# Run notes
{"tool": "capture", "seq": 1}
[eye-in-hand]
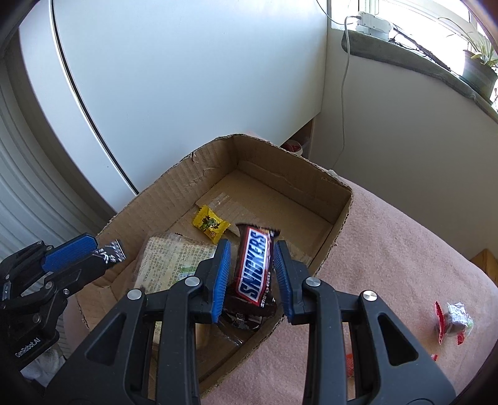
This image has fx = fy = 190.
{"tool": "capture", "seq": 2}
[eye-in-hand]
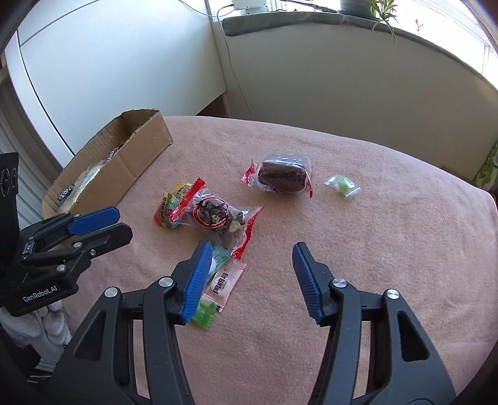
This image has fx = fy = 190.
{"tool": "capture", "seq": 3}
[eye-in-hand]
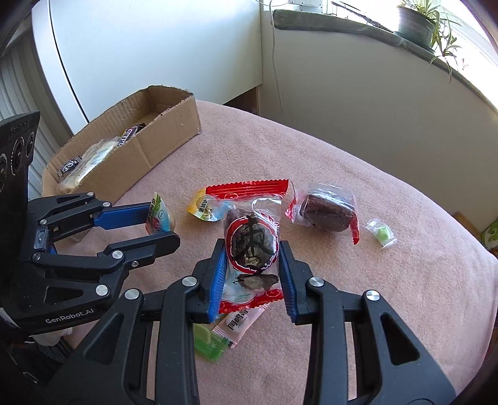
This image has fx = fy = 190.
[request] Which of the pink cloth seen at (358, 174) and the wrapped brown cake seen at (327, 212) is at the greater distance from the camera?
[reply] The pink cloth
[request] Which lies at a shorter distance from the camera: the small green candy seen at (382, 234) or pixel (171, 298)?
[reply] Pixel (171, 298)
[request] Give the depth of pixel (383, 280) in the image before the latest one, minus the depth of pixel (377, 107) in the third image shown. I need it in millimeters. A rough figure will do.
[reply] -320 mm
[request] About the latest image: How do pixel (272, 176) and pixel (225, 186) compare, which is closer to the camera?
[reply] Pixel (225, 186)
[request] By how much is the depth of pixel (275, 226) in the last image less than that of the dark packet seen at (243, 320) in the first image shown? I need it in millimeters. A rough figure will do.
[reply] 31 mm
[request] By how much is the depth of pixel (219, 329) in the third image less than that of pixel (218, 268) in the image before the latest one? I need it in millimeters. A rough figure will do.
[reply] 36 mm
